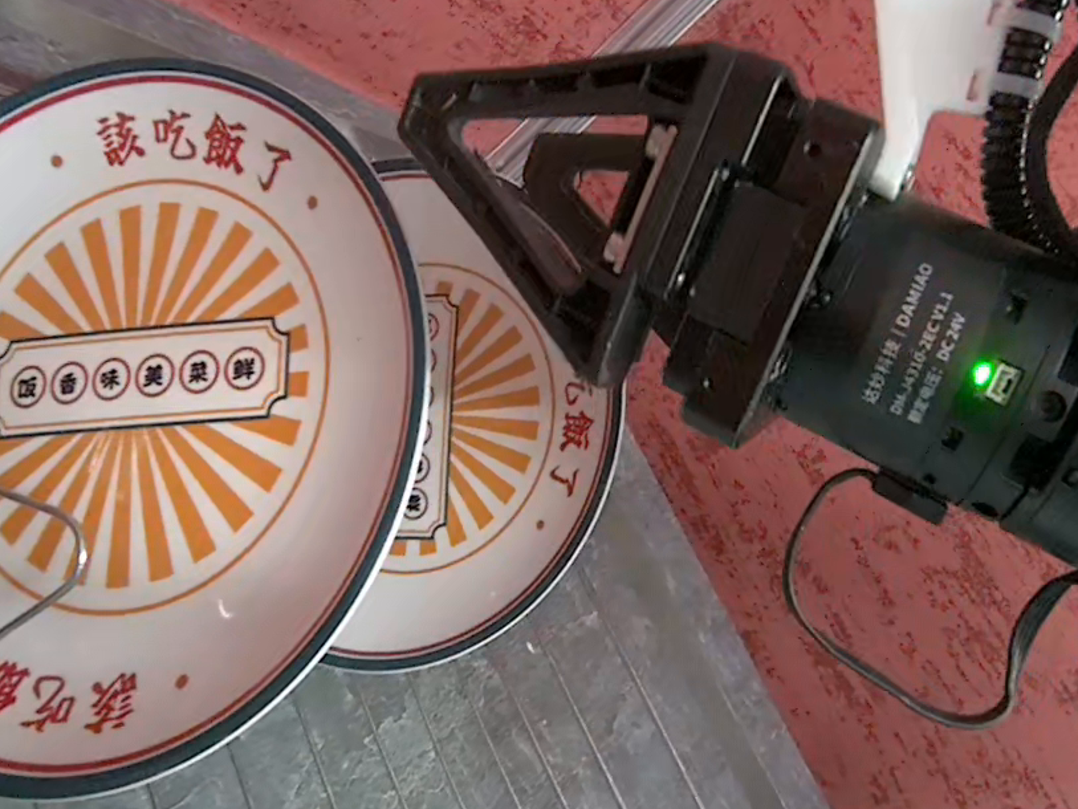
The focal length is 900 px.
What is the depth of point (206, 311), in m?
0.240
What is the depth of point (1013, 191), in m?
0.187
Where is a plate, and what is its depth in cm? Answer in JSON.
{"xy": [170, 226], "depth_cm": 24.8}
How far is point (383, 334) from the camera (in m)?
0.223
